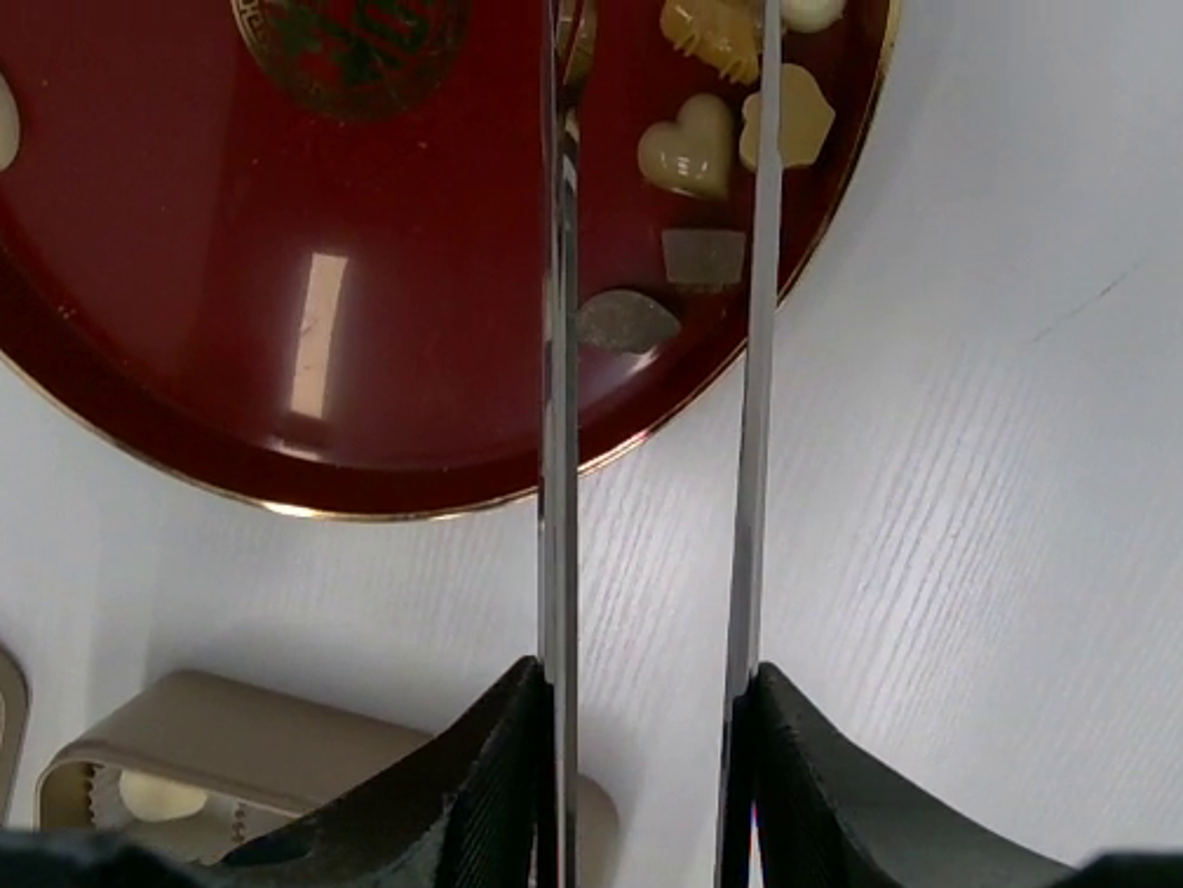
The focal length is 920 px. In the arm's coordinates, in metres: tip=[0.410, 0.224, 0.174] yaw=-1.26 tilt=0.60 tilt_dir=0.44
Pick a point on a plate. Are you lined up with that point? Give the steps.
Plate: at (261, 268)
Where the gripper would land if lowered straight down: (698, 485)
Gap right in the image ≈ -0.136 m
Gap up in the image ≈ 0.067 m
Image right, in the arm's axes = (cos(yaw), sin(yaw)) = (cos(-1.26), sin(-1.26)) = (0.306, -0.952)
Image up, in the arm's axes = (-sin(yaw), cos(yaw)) = (0.952, 0.306)
Move = gap right × image right + gap up × image up = -0.136 × (0.306, -0.952) + 0.067 × (0.952, 0.306) = (0.022, 0.150) m
Goal = tip + move = (0.410, 0.224) + (0.022, 0.150) = (0.432, 0.374) m
Length of the move = √(0.022² + 0.150²) = 0.152 m
Lined up (within 0.02 m)? 0.152 ≥ 0.02, so no
